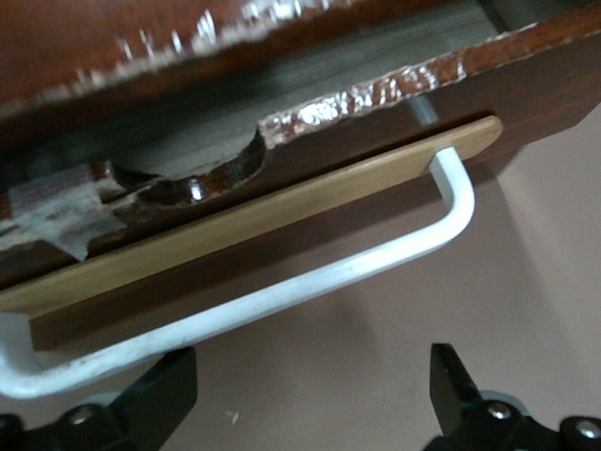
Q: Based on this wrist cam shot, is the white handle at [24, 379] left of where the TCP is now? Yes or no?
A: Yes.
